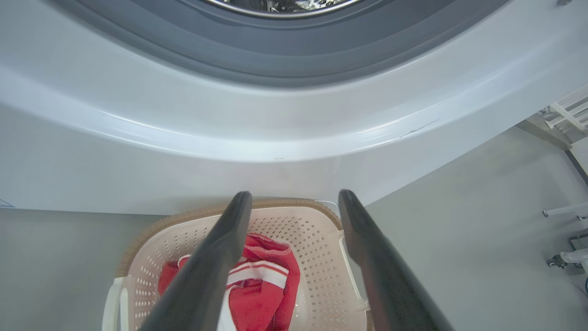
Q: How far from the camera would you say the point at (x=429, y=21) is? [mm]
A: About 167 mm
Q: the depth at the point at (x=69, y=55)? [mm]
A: About 132 mm
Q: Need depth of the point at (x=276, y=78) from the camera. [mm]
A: About 172 mm
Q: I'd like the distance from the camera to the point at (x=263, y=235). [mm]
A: About 338 mm
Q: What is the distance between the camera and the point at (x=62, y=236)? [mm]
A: About 309 mm
